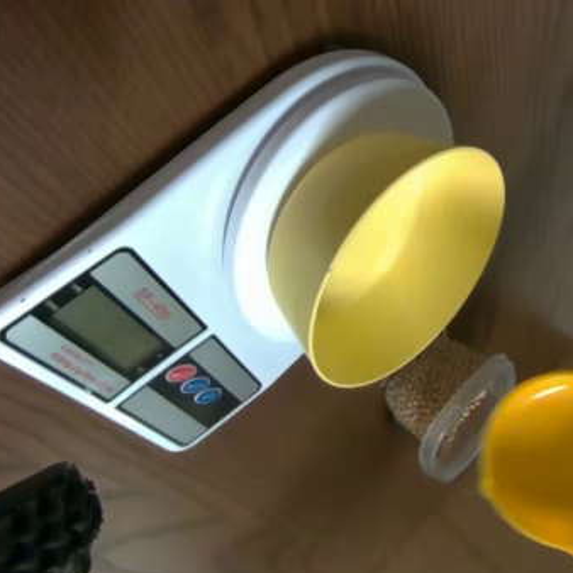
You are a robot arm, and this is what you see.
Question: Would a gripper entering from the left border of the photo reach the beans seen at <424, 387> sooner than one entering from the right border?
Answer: No.

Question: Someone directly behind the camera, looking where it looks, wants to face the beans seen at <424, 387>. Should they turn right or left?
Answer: Right.

